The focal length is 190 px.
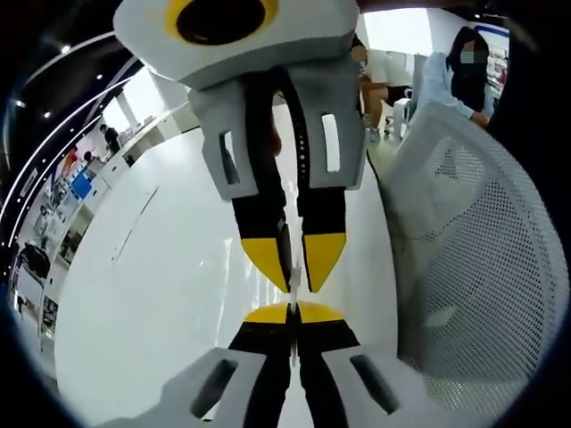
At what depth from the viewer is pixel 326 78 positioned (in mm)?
65

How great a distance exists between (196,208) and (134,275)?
7.95 inches

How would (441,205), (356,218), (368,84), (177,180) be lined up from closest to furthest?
(441,205) < (356,218) < (177,180) < (368,84)

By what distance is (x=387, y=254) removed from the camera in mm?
206

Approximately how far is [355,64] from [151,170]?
0.82m

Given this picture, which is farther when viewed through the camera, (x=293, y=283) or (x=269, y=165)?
(x=293, y=283)

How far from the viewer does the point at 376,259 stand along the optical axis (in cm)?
20.6

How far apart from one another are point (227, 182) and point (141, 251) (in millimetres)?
370

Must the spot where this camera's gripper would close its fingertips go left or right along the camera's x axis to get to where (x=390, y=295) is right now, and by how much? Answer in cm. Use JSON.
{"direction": "right", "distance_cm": 11.0}

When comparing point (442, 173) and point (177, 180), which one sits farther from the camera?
point (177, 180)

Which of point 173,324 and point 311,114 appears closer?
point 311,114

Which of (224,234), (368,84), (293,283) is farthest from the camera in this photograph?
(368,84)

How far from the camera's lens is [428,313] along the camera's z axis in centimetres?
14.1

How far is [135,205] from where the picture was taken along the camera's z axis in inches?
17.94

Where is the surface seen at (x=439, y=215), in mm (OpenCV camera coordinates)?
(165, -1, 165)

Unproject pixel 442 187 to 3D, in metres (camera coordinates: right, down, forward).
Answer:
(0.172, -0.033, 0.164)

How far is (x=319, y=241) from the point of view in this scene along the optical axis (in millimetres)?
101

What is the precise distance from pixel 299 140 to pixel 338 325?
0.09 metres

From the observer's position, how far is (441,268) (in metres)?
0.14

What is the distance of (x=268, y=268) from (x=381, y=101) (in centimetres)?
216.4

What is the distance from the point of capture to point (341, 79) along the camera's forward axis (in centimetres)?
6.4

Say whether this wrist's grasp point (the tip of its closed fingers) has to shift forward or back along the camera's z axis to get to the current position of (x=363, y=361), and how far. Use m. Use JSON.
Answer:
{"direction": "back", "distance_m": 0.074}

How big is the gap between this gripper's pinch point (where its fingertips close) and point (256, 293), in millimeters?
106

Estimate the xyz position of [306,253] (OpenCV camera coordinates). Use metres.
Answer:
(0.009, 0.021, 0.106)

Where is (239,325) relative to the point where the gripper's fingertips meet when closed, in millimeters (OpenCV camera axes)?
(-58, 77, 65)

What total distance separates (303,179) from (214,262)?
219 millimetres

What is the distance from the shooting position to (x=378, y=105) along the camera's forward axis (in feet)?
5.36
